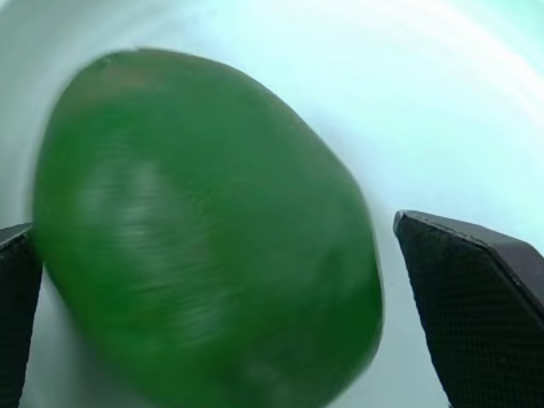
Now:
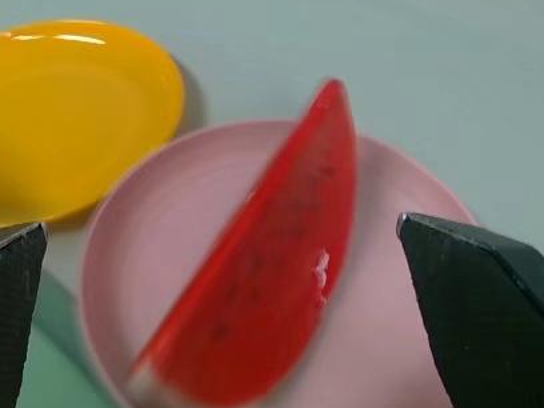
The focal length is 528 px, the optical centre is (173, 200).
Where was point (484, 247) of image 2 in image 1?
on the gripper
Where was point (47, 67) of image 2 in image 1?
out of view
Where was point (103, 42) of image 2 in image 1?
out of view
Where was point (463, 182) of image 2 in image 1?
out of view
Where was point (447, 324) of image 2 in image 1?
on the gripper
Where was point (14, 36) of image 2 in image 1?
out of view
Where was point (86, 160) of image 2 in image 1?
out of view
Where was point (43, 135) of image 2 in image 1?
out of view
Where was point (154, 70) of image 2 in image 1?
out of view
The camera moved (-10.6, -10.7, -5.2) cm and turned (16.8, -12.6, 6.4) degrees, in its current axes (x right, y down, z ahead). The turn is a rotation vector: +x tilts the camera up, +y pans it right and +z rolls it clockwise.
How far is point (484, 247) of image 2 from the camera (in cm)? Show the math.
Same point in image 1: it moves with the camera, so can't triangulate
Depth ≈ 7.7 cm
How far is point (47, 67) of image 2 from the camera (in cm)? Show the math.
Same point in image 1: out of view, so can't triangulate
Depth ≈ 39.3 cm
